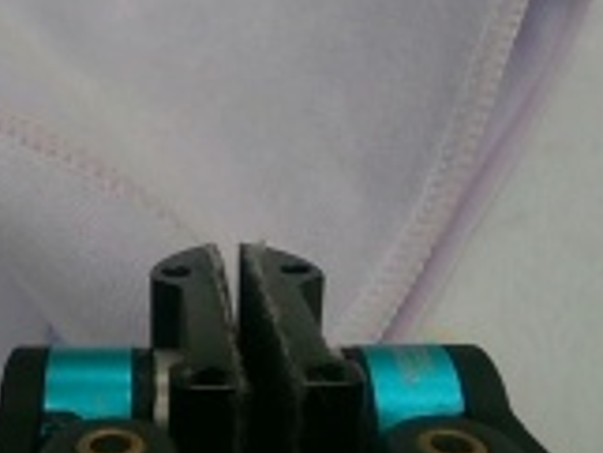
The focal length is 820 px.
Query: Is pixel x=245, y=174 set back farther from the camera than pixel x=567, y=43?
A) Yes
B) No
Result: B
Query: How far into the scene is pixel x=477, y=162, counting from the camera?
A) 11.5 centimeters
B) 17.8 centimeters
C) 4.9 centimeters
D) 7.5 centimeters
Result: B
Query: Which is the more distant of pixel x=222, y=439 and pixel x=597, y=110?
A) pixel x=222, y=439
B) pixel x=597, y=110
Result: B
